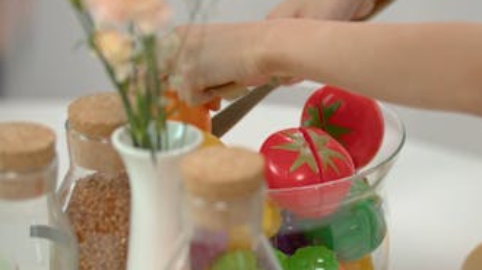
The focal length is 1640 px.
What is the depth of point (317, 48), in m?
1.149
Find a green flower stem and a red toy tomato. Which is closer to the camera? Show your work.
Green flower stem: at (152, 82), depth ≈ 104.3 cm
Red toy tomato: at (307, 171), depth ≈ 119.7 cm
Compare the depths: 104.3 < 119.7
Closer: green flower stem
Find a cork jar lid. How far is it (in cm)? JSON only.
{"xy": [15, 146], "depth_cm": 104.6}
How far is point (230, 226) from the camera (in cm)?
102.3
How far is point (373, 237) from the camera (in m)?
1.225
